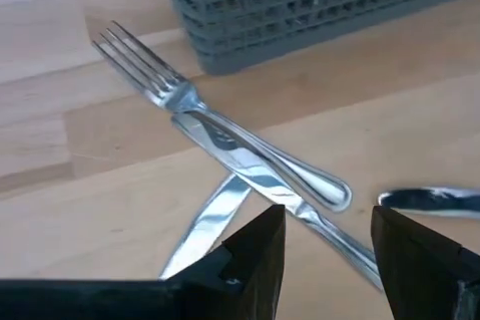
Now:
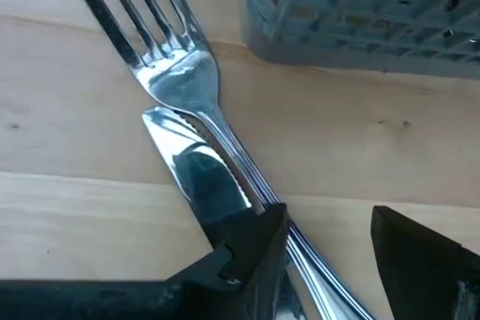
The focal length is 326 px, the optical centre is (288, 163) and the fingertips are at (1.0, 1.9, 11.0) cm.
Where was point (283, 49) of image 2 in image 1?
[221, 66]
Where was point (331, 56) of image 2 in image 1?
[252, 56]
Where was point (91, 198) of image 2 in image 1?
[162, 166]
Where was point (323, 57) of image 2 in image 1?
[247, 59]
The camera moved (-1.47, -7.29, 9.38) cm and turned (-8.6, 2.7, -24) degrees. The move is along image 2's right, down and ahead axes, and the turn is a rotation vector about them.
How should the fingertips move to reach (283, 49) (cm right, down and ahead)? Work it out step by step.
Match in image 1: (221, 66)
Lens distortion: small
Without the rotation = (221, 66) rotated by (8.6, -2.7, 24) degrees = (260, -14)
Shift in y = -14 - 49 = -63 px
Pixels from centre = -14 - 163 = -177 px
Depth = (focal length * move down - pixels from centre * move ahead) / shift = (326 * (-7.29) - (-177) * 9.38) / (-63) = (-2376.54 - (-1660.26)) / (-63) = -716.28 / (-63) = 11.4 cm
Right of the camera = (x - centre x) * depth / focal length = (283 - 288) * 11.4 / 326 = -0.2 cm
Down from the camera = (y - centre y) * depth / focal length = (49 - 163) * 11.4 / 326 = -4.0 cm
From the fingertips = (right, down, depth) - fingertips = (-0.2, -4.0, 11.4) - (1.0, 1.9, 11.0) = (-1.2, -5.9, 0.4) cm
Is that point where the fingertips would close? no
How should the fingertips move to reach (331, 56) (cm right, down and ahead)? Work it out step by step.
Match in image 1: (252, 56)
Lens distortion: small
Without the rotation = (252, 56) rotated by (8.6, -2.7, 24) degrees = (295, -10)
Shift in y = -10 - 56 = -66 px
Pixels from centre = -10 - 163 = -173 px
Depth = (focal length * move down - pixels from centre * move ahead) / shift = (326 * (-7.29) - (-173) * 9.38) / (-66) = (-2376.54 - (-1622.74)) / (-66) = -753.8 / (-66) = 11.4 cm
Right of the camera = (x - centre x) * depth / focal length = (331 - 288) * 11.4 / 326 = 1.5 cm
Down from the camera = (y - centre y) * depth / focal length = (56 - 163) * 11.4 / 326 = -3.7 cm
From the fingertips = (right, down, depth) - fingertips = (1.5, -3.7, 11.4) - (1.0, 1.9, 11.0) = (0.5, -5.6, 0.4) cm
Is that point where the fingertips would close? no
